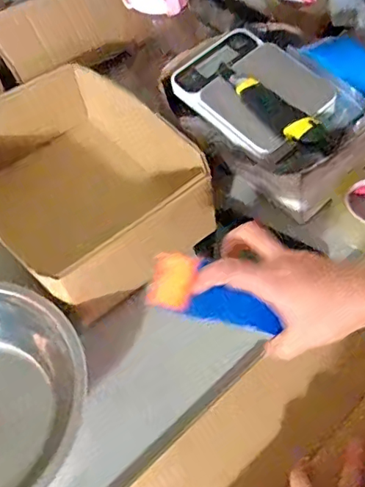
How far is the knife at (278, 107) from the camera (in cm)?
68.9
